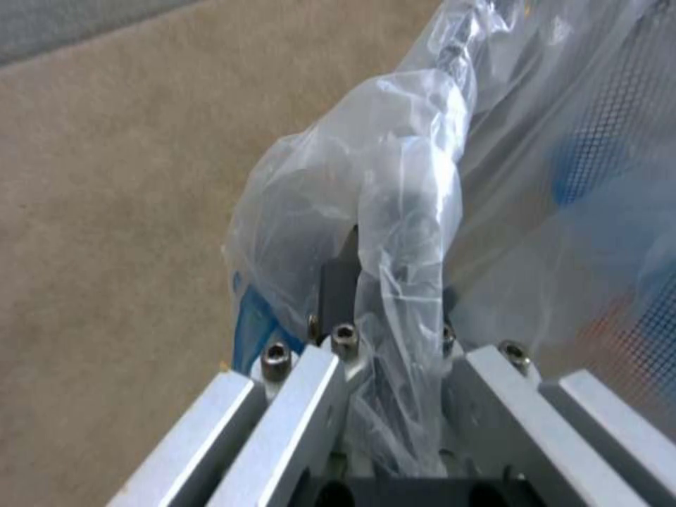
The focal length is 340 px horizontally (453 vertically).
* **the point at column 203, row 55 compared to the point at column 559, row 105, nearer:** the point at column 559, row 105
* **lens-to-point at column 34, row 240 distance:** 439 millimeters
* **the point at column 543, row 85 ↔ the point at column 203, row 55 distance:** 680 millimeters
* **farther from camera (the point at column 401, row 489 vs the point at column 48, row 412):** the point at column 48, row 412
